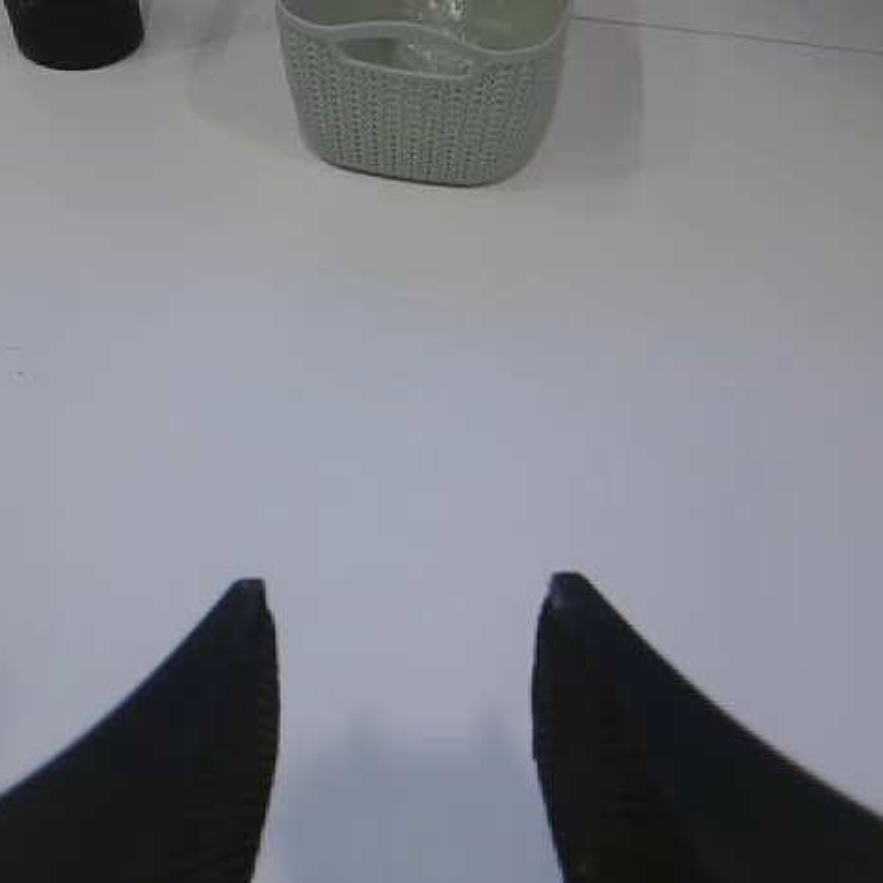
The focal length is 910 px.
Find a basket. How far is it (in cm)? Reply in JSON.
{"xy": [396, 93], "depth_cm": 46.6}
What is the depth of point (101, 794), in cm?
7.2
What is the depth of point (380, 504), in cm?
38.8
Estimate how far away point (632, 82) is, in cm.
59.4
